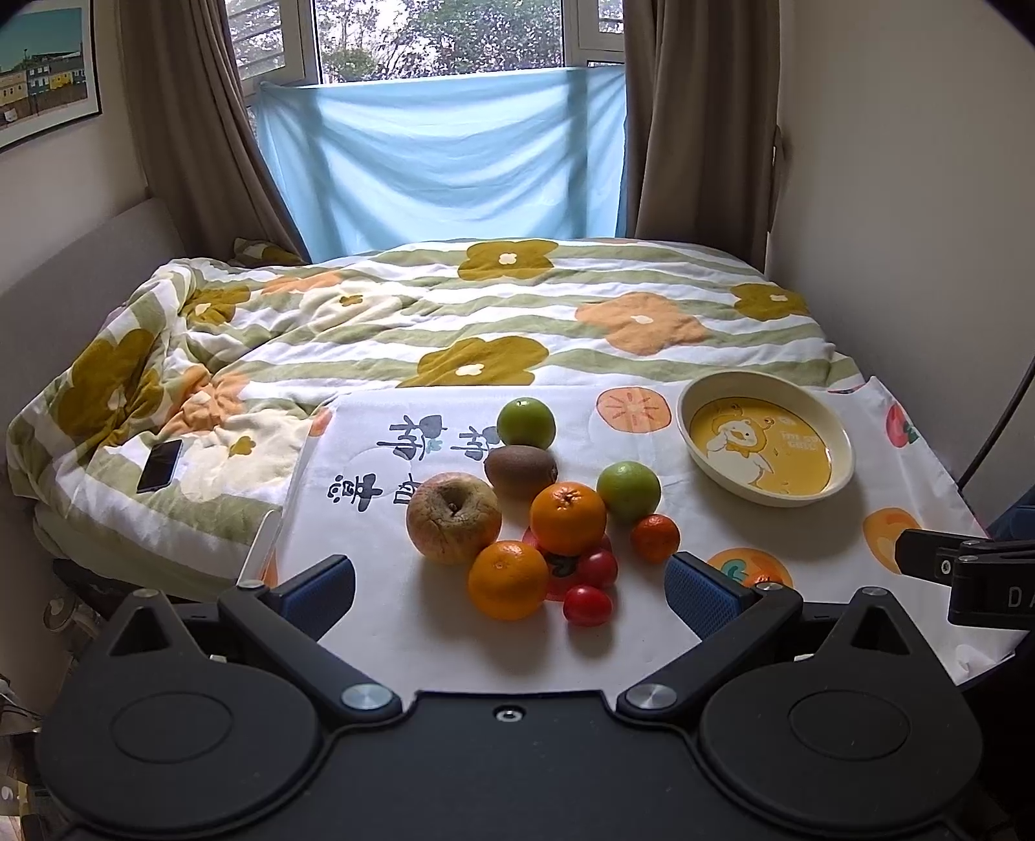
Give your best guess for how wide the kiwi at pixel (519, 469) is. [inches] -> 2.5 in
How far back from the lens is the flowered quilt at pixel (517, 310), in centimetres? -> 108.1 cm
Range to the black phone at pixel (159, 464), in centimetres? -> 75.0 cm
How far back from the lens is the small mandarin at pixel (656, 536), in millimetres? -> 359 mm
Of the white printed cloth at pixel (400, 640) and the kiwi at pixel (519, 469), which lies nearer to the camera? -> the white printed cloth
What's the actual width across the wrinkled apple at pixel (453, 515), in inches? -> 2.8 in
